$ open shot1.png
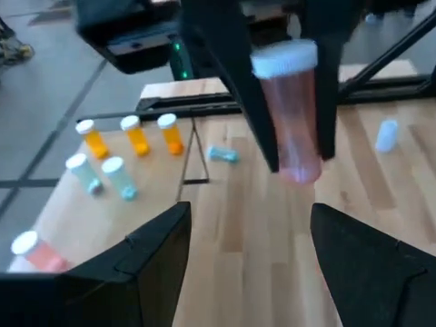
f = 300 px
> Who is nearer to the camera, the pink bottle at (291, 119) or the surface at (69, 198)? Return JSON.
{"result": "pink bottle at (291, 119)"}
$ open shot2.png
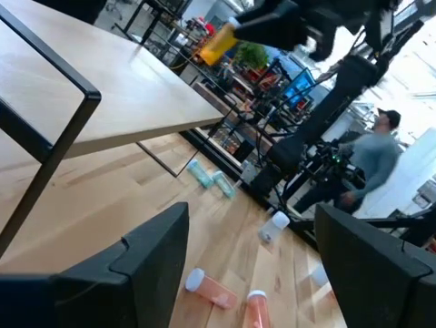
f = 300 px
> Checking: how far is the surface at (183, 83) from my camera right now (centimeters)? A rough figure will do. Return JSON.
{"result_cm": 49}
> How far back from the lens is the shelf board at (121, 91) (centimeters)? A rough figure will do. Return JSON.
{"result_cm": 26}
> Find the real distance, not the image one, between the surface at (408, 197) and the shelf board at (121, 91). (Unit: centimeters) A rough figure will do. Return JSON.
{"result_cm": 476}
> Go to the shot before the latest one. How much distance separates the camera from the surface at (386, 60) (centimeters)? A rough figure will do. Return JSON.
{"result_cm": 60}
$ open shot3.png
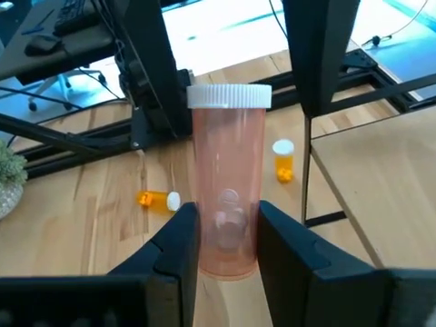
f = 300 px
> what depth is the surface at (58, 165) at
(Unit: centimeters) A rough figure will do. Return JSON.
{"result_cm": 52}
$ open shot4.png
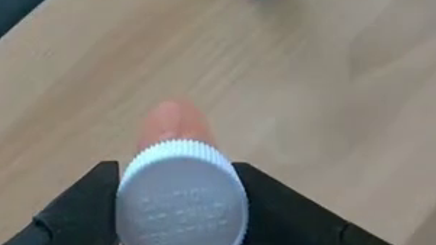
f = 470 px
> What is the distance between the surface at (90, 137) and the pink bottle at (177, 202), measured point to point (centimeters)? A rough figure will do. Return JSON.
{"result_cm": 12}
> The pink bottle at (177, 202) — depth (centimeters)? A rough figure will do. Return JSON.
{"result_cm": 9}
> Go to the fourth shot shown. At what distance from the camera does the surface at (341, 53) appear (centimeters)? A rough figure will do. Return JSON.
{"result_cm": 24}
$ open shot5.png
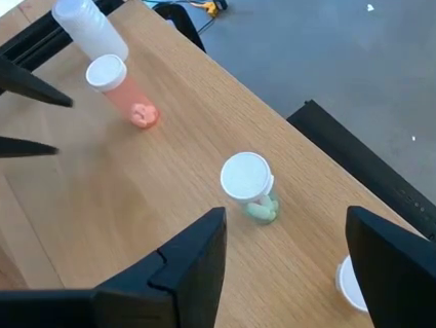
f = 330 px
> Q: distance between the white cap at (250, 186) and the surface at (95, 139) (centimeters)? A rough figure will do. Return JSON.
{"result_cm": 17}
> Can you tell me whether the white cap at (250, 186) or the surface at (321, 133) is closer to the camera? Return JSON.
{"result": "white cap at (250, 186)"}
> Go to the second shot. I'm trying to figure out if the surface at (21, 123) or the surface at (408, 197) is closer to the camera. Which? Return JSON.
{"result": "surface at (21, 123)"}
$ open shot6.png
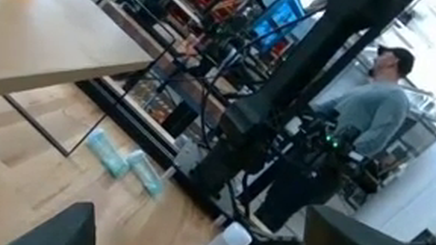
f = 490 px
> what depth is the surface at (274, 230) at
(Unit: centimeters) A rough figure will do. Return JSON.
{"result_cm": 80}
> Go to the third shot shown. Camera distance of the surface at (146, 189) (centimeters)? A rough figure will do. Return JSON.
{"result_cm": 46}
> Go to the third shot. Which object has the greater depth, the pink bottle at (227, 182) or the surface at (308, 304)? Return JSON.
{"result": "pink bottle at (227, 182)"}
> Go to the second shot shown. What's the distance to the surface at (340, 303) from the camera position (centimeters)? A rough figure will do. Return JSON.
{"result_cm": 9}
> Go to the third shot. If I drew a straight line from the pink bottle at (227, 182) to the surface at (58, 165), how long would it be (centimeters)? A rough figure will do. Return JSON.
{"result_cm": 52}
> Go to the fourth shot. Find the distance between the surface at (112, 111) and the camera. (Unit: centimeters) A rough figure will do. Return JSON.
{"result_cm": 20}
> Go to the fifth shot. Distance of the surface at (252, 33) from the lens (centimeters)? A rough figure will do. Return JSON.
{"result_cm": 159}
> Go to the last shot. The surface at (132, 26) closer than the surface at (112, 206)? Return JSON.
{"result": false}
